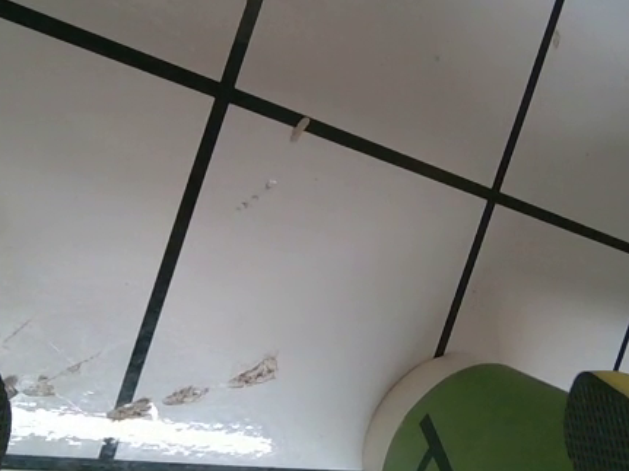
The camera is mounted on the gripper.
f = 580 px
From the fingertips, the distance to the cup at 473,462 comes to 8.1 cm.
